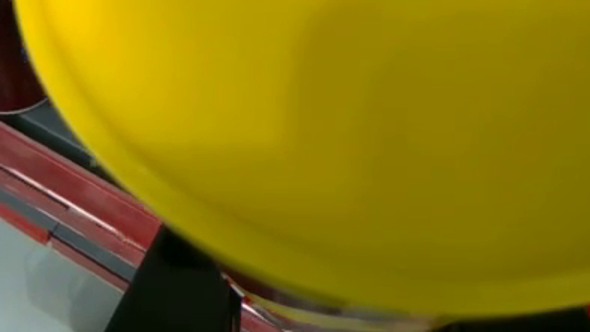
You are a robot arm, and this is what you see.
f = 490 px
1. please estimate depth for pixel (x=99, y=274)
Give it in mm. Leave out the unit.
1141
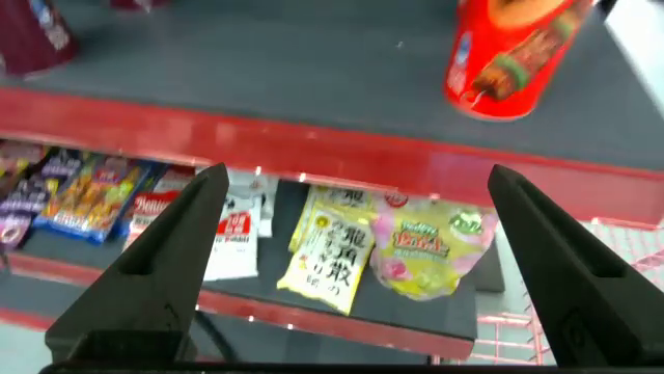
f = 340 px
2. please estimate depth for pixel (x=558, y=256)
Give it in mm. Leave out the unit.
88
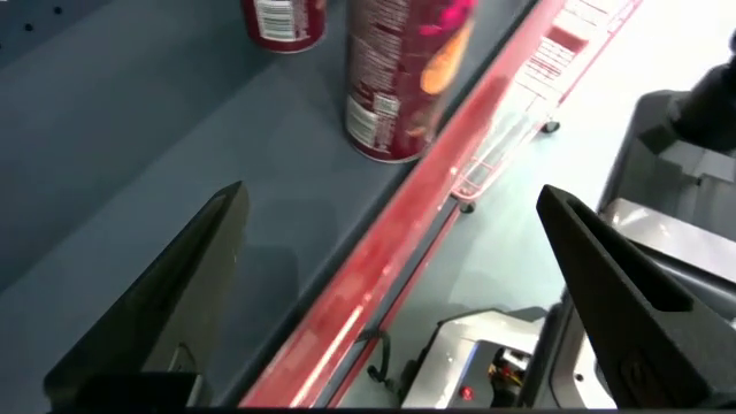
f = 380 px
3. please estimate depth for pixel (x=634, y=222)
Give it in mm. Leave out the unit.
408
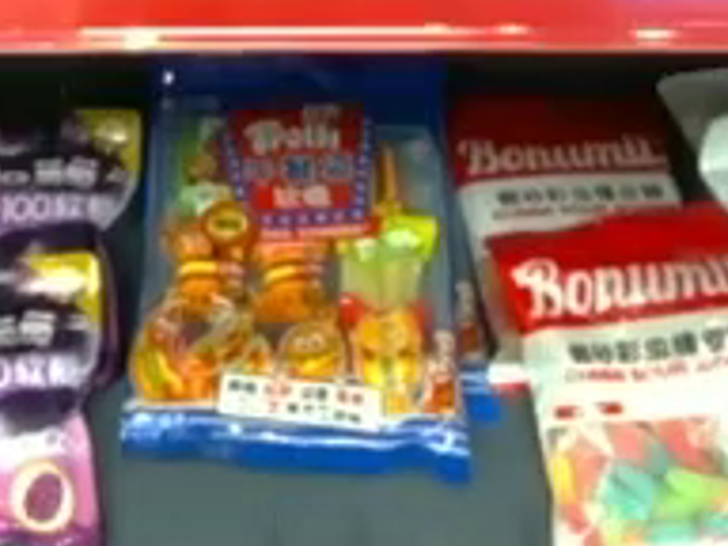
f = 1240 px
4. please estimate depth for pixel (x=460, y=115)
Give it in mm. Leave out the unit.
714
